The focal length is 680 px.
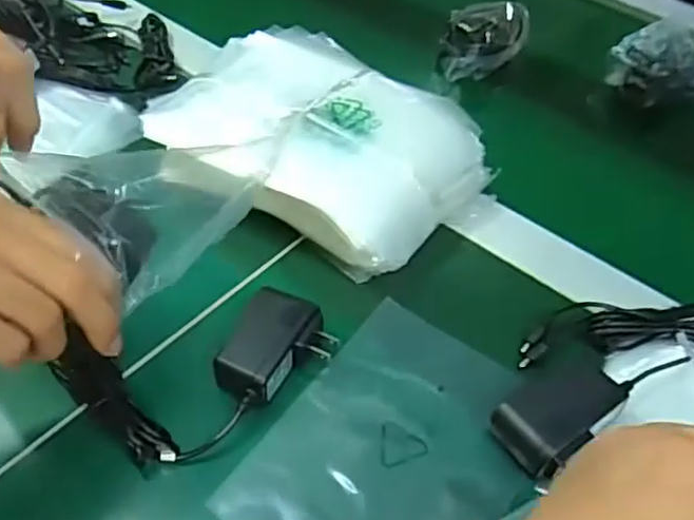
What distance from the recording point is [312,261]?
49.5 centimetres

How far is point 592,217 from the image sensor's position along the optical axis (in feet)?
3.424

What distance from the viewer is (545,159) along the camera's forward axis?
3.563ft

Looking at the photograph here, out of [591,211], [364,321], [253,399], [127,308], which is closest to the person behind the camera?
[127,308]

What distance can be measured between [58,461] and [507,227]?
35.8cm

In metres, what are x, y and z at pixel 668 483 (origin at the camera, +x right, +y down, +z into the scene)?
(0.100, 0.070, 0.217)

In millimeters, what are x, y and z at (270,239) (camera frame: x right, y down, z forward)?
(-58, -15, 506)

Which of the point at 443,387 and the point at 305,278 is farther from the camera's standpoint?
the point at 305,278

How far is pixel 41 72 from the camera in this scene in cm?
59.1

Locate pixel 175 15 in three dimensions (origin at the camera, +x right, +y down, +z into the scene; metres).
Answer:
(-0.332, -0.472, 1.301)

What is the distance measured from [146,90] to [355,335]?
317 mm

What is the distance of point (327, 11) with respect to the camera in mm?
1271

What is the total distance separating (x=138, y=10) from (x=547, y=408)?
21.45 inches

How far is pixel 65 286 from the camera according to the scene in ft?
1.001

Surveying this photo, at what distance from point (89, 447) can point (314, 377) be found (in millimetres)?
140

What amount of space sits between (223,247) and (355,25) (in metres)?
0.888

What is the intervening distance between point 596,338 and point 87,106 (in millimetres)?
449

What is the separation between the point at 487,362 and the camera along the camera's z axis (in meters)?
0.447

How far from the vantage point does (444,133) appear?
516 millimetres

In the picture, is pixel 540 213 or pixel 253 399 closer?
pixel 253 399

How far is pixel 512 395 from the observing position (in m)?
0.425

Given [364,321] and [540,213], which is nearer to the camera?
[364,321]

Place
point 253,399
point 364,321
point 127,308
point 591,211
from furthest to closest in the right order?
point 591,211
point 364,321
point 253,399
point 127,308
